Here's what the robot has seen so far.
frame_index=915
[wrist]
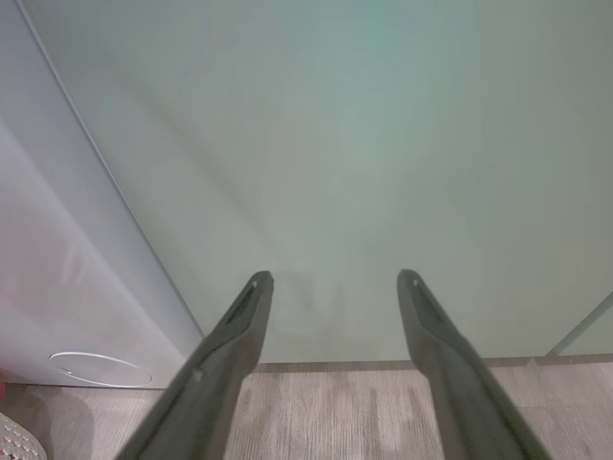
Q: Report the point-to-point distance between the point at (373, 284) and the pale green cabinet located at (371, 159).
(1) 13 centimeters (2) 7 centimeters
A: 1
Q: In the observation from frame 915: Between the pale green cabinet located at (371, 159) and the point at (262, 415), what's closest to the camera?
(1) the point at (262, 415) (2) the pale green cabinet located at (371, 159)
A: 2
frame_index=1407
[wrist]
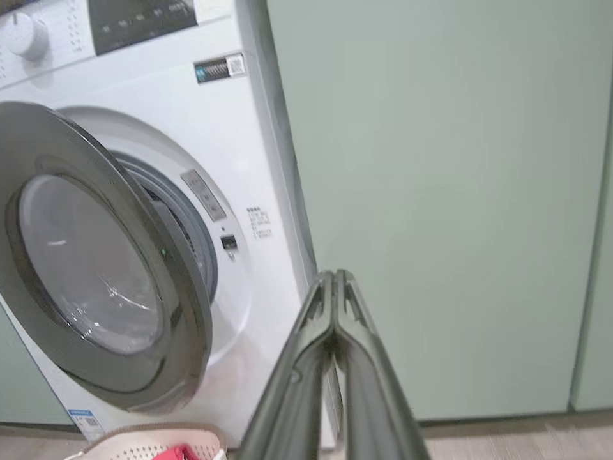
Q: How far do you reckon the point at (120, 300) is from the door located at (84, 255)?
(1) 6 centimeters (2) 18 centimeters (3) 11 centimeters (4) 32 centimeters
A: 3
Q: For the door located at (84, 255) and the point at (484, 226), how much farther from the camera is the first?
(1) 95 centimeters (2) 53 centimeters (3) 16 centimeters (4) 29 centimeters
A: 3
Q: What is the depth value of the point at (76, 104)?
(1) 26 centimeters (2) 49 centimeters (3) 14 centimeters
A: 2
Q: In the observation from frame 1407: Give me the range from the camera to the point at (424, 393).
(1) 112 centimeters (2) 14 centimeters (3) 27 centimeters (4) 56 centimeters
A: 4
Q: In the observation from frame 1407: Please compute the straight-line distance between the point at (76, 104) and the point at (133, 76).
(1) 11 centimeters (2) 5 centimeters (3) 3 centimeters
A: 1
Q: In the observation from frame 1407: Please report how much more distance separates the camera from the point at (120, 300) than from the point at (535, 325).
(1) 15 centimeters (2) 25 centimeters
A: 1
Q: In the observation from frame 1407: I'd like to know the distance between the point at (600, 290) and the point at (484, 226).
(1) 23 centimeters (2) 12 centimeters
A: 1
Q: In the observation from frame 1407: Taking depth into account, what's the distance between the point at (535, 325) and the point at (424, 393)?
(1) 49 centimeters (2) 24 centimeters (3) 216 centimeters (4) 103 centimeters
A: 2
